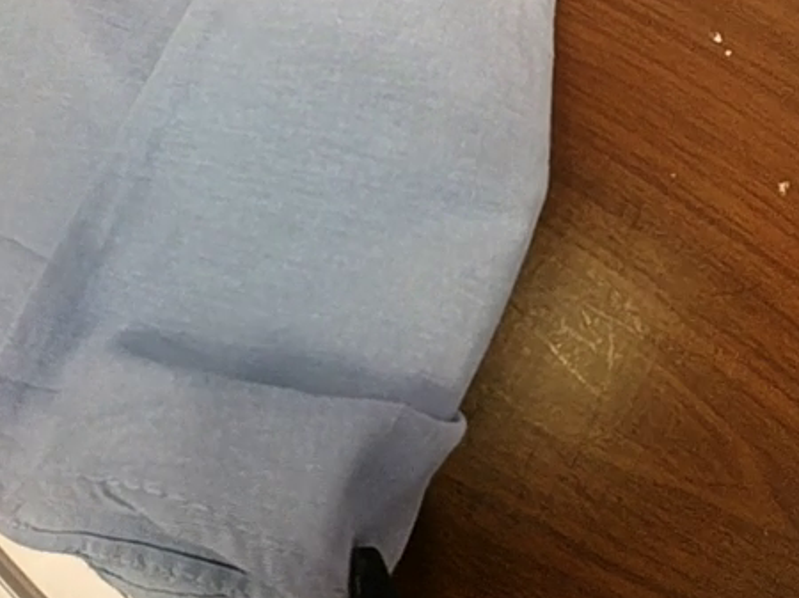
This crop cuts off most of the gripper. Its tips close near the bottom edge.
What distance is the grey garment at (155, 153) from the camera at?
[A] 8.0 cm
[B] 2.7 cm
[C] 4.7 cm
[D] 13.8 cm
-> D
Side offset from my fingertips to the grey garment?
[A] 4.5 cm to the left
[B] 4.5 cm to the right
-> A
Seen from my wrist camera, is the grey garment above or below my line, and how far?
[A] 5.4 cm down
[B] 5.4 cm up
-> B
